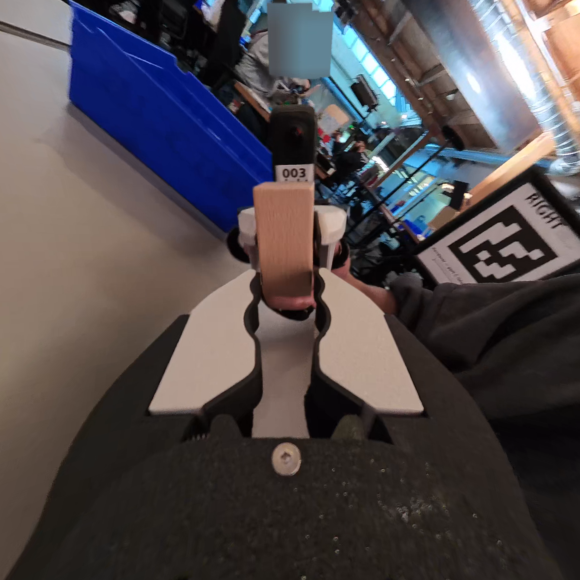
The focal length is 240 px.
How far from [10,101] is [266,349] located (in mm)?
386

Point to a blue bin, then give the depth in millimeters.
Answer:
(157, 125), 320 millimeters

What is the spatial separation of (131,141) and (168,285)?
0.783ft

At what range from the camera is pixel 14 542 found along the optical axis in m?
0.111

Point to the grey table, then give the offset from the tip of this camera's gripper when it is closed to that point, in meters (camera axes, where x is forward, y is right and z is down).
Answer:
[94, 282], offset (0.063, -0.165, 0.003)

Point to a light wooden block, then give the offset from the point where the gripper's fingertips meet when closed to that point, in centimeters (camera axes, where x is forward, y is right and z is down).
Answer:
[284,238], offset (-1.6, -0.2, -1.7)

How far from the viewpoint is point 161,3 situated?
7.880 ft

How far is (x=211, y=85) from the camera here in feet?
6.265

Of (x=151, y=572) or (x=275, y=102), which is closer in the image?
(x=151, y=572)

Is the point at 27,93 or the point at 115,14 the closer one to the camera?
the point at 27,93

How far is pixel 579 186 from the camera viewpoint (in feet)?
11.178

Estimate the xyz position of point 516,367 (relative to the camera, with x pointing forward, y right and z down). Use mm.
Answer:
(284, 264, 91)

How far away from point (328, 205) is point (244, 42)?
2.774 metres

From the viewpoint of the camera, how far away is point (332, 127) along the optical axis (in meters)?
2.268

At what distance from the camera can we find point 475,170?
16.042ft

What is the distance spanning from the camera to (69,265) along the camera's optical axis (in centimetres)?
20.0

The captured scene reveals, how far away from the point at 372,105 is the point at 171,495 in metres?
2.973

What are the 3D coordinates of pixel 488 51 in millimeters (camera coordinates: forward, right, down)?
(2925, 2384, -2863)

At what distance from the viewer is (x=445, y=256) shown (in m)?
0.628

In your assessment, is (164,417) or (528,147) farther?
(528,147)
